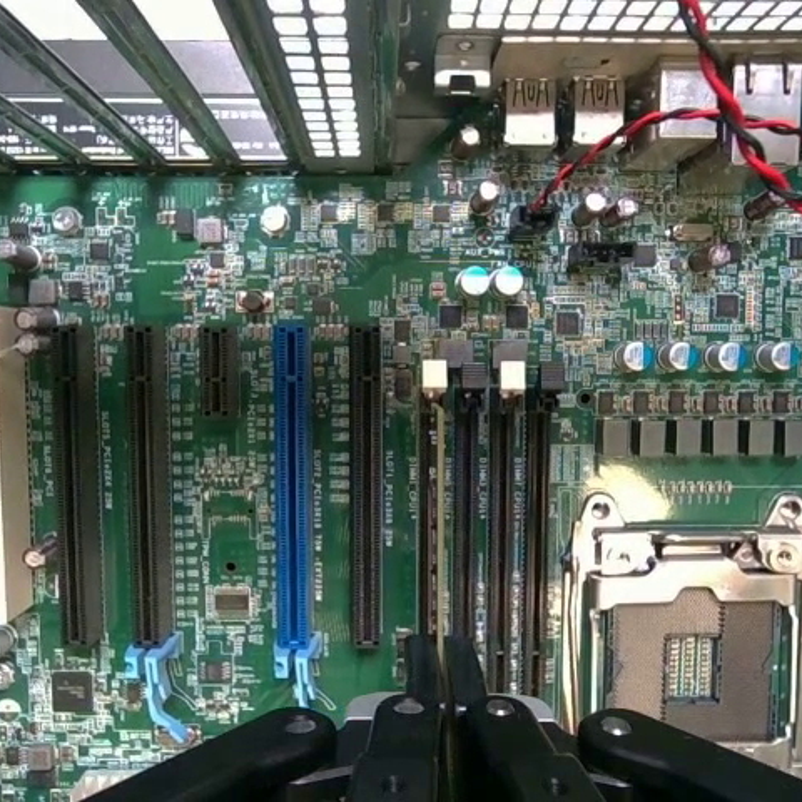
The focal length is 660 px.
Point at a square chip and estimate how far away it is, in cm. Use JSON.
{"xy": [71, 685], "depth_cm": 19.4}
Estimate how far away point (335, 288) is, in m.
0.189
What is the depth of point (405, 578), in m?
0.194
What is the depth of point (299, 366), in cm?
18.3
